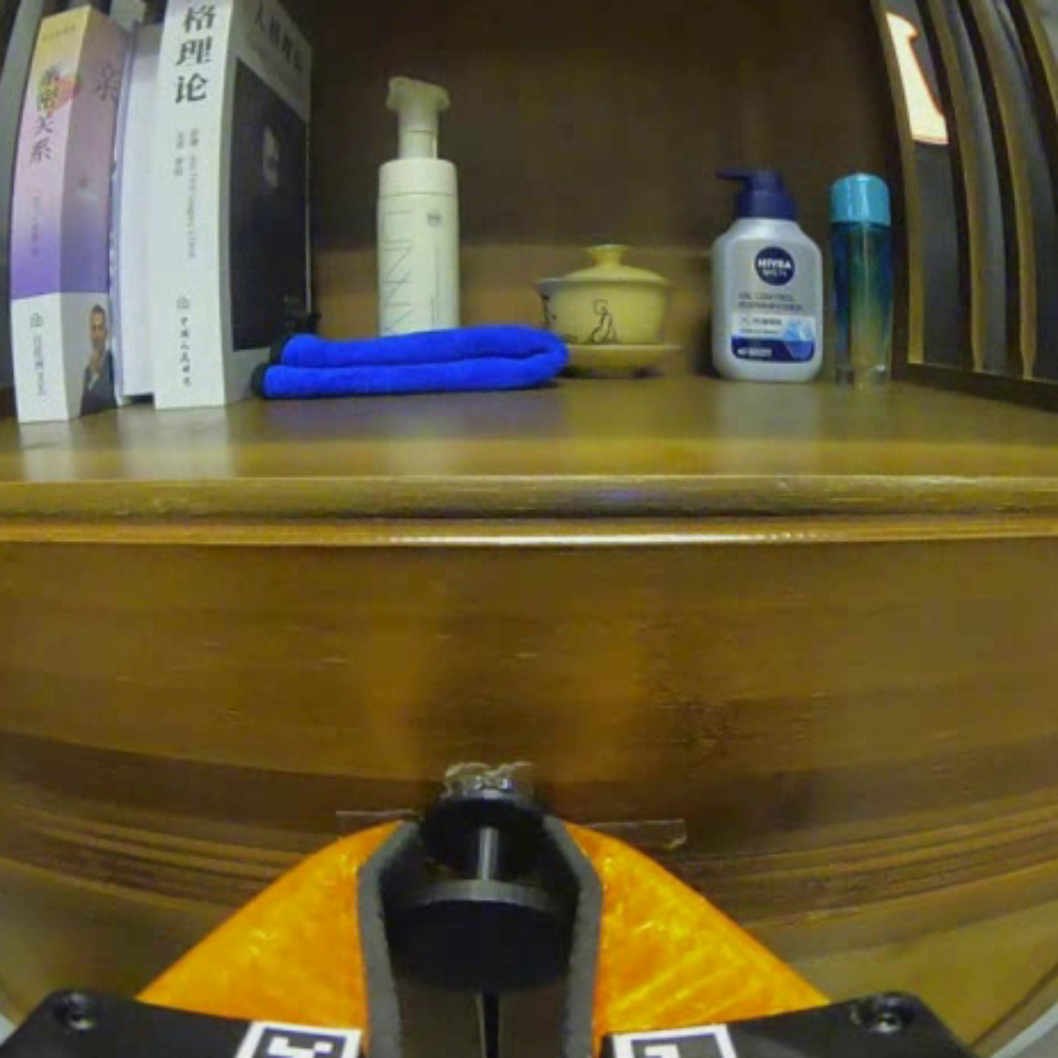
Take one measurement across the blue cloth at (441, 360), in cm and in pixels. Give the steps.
Real size ≈ 13.4 cm
Opposite edges: (263, 368), (566, 355)
Apparent size = √((566 - 263)² + (368 - 355)²) = 303 px
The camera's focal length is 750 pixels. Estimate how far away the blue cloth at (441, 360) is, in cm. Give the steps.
Distance = focal length · real size / apparent size = 750 · 13.4 / 303 = 33.2 cm
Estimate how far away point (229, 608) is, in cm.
14.9
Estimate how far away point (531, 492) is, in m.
0.15
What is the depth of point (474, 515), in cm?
15.1
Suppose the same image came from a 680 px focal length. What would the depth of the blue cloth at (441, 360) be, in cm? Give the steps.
Distance = focal length · real size / apparent size = 680 · 13.4 / 303 = 30.1 cm
